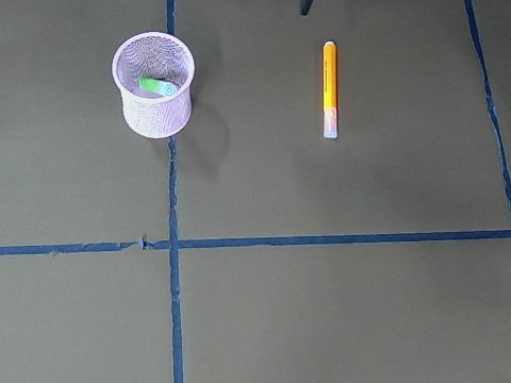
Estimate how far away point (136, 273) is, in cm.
81.5
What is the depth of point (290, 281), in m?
0.819
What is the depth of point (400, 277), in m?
0.834
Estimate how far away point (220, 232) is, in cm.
84.3
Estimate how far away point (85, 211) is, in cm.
84.7
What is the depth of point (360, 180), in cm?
87.9
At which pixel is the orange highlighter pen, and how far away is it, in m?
(329, 53), 0.935 m
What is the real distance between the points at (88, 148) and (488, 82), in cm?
51.0
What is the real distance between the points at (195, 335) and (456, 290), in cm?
29.6
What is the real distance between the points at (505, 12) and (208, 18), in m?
0.400
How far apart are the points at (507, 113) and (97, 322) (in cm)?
56.0
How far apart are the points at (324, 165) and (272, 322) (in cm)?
20.1
